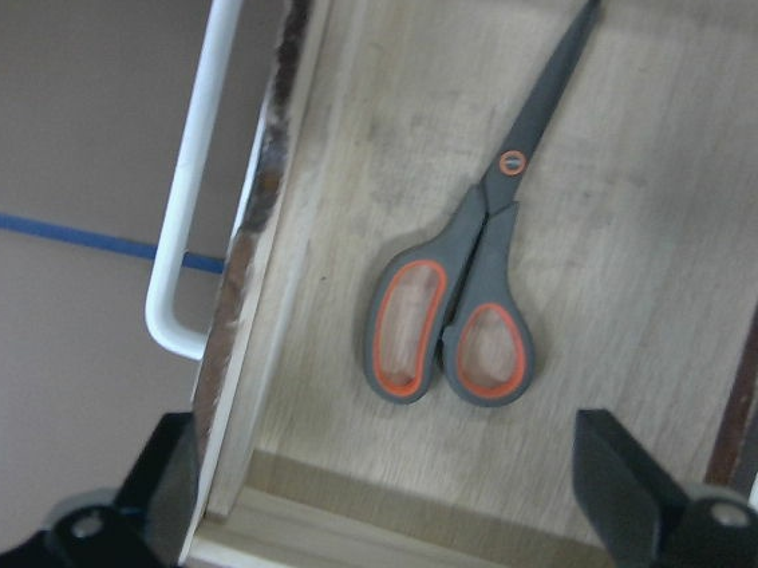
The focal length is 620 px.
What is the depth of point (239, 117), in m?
0.398
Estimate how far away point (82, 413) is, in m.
0.412
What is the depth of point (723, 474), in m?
0.263
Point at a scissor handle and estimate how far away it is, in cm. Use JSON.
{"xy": [417, 286], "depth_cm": 27.9}
